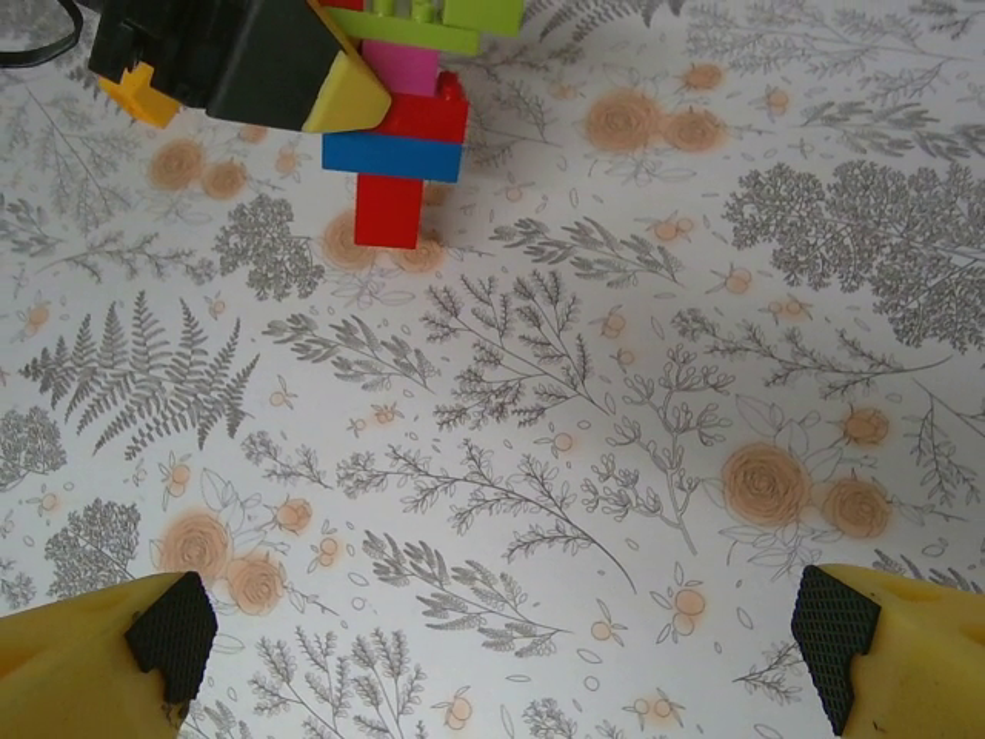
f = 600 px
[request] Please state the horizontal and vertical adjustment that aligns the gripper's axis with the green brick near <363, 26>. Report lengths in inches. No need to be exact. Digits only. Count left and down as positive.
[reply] [2, -4]
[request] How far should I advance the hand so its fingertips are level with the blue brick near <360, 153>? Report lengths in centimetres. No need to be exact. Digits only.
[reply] 22
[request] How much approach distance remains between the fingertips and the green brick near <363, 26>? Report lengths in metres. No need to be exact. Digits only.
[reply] 0.21
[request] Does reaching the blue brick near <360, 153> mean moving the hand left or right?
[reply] left
